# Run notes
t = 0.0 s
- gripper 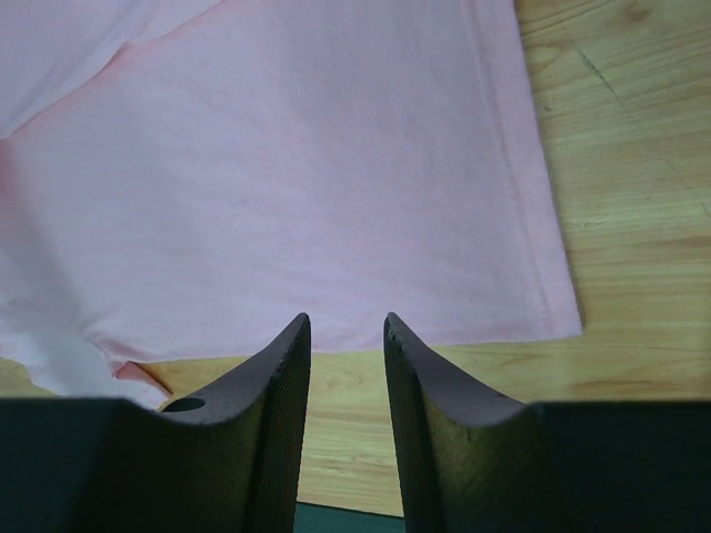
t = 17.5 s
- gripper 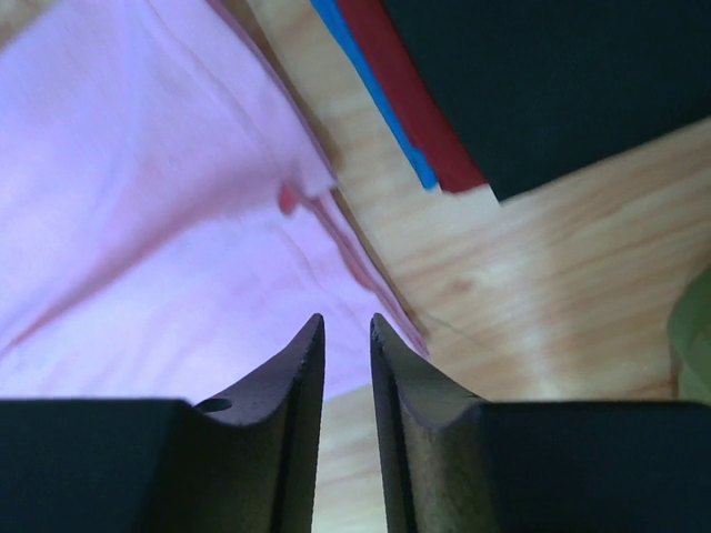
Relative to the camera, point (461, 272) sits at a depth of 0.201 m.
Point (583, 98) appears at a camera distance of 0.124 m.
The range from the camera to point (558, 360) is 0.230 m.
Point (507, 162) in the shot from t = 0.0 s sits 0.225 m from the camera.
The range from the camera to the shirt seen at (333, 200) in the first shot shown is 0.268 m.
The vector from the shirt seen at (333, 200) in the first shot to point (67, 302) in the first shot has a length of 0.311 m.
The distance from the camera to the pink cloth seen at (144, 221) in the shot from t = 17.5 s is 0.187 m.
